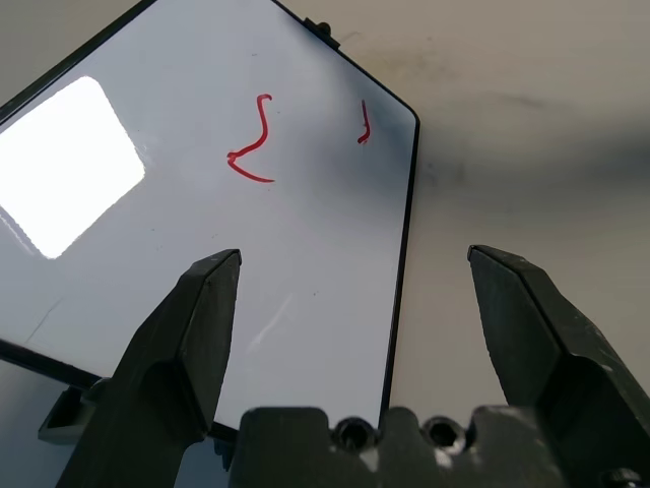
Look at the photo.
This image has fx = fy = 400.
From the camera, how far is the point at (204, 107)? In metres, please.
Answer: 0.121 m
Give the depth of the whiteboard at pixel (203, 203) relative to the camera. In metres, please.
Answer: 0.107 m
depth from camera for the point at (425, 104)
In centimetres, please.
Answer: 22.8 cm
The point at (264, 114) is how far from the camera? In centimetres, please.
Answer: 13.8 cm
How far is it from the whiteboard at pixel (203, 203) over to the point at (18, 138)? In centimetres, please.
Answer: 4.1 cm
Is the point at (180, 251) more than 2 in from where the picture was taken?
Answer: Yes
